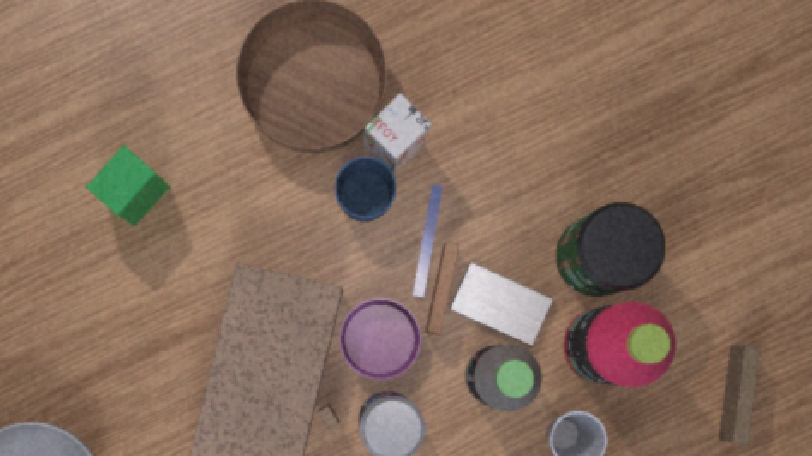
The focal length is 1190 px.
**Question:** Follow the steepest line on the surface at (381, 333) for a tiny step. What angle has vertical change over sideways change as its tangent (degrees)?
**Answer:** 0

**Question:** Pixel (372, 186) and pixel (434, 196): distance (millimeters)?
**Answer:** 57

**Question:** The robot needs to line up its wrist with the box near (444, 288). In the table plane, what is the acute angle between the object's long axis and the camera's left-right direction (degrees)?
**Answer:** 78

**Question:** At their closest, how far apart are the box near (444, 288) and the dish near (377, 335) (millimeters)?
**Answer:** 5

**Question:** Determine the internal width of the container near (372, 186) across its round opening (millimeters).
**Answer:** 51

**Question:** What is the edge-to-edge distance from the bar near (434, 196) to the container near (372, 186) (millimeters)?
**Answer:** 35

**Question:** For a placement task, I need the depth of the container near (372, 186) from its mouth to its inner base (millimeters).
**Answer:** 53

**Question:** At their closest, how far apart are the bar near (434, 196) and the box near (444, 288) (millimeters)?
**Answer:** 8

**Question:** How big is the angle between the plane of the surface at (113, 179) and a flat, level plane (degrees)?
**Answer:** 0

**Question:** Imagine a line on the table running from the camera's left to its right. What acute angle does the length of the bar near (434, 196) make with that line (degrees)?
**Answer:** 80

